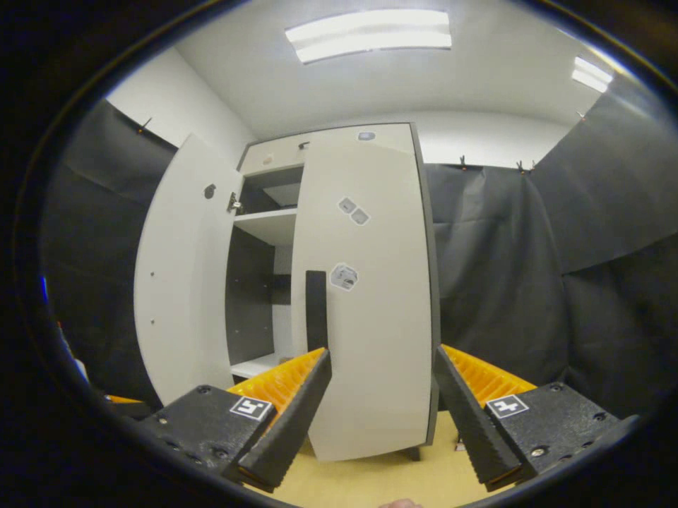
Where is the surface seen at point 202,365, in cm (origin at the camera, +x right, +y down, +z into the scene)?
(-32.1, 27.0, 37.5)

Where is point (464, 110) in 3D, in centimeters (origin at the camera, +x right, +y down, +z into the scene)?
(105.8, -153.2, 142.5)

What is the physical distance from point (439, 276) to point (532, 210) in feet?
2.185

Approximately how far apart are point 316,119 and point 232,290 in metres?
1.944

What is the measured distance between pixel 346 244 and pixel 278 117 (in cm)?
199.9

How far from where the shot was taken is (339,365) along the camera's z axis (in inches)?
14.74

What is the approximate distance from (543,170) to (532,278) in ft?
2.206

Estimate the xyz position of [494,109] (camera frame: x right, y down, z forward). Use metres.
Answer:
(1.333, -1.578, 1.287)

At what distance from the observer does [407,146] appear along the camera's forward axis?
50.7 cm

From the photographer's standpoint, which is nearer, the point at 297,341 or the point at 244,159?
the point at 297,341

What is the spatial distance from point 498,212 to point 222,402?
47.38 inches

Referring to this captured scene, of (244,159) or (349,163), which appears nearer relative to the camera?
(349,163)

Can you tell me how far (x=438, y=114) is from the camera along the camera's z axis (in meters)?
1.406

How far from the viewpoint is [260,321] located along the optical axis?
0.672 m

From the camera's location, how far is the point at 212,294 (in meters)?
0.473

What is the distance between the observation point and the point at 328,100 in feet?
5.022

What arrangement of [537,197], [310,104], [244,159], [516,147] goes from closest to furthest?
[244,159], [537,197], [516,147], [310,104]

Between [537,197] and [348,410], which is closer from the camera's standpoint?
[348,410]

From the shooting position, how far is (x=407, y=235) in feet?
1.404

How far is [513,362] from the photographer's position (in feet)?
2.289

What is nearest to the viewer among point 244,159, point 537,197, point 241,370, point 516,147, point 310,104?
point 241,370

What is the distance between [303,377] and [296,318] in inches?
11.78

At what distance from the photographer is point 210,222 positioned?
477mm
